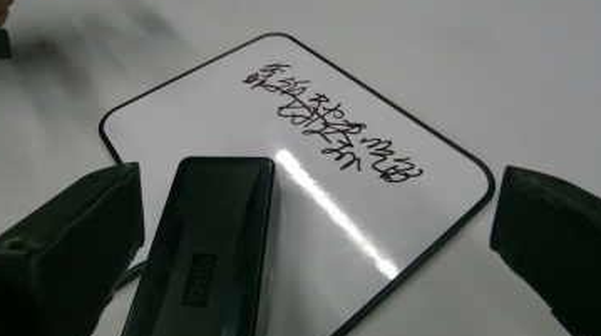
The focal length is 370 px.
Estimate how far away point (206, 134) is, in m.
0.234
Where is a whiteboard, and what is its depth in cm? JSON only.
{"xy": [384, 186], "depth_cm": 19.7}
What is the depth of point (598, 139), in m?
0.211
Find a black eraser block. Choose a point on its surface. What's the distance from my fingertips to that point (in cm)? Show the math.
Where the fingertips would meet: pixel (307, 168), depth: about 11.2 cm
Black eraser block: pixel (200, 306), depth: about 13.5 cm
Ahead = object depth - fingertip depth = 13.5 - 11.2 = 2.3 cm
Right of the fingertips: about -3.8 cm
Down from the fingertips: about 5.3 cm
Distance = sqrt(ahead^2 + right^2 + down^2) = sqrt(2.3^2 + (-3.8)^2 + 5.3^2) = 6.9 cm
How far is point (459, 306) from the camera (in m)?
0.157
